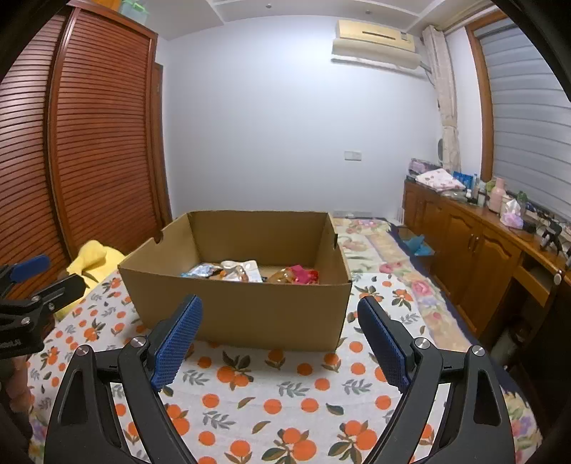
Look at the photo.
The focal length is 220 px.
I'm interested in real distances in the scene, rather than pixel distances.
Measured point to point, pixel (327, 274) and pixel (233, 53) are 2.3 m apart.
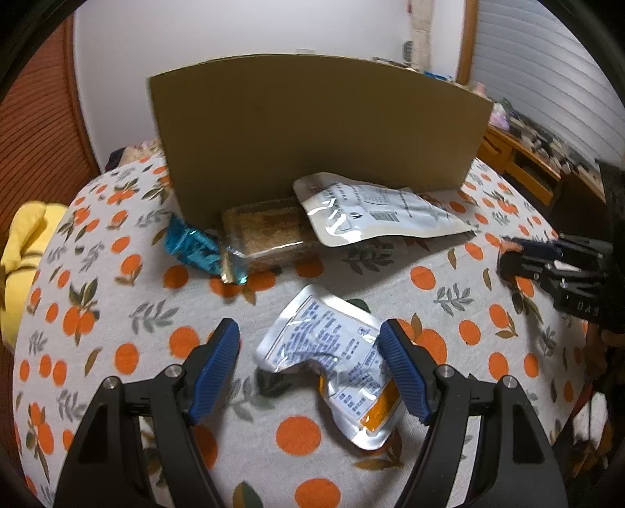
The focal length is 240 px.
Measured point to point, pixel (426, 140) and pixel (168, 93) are 0.2 m apart.
